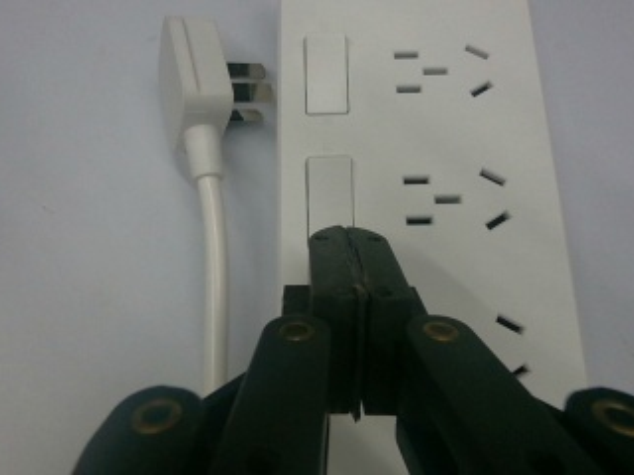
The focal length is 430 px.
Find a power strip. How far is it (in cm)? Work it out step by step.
Pixel: (417, 153)
Endpoints: (282, 202), (557, 202)
Size in pixels = 557 - 282 = 275 px
Actual size ≈ 8.3 cm
Depth = focal length × actual size / size in pixels = 430 × 8.3 / 275 = 13.0 cm
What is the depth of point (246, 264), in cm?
15.4
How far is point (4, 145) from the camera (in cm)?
16.9
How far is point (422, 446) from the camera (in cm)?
6.4
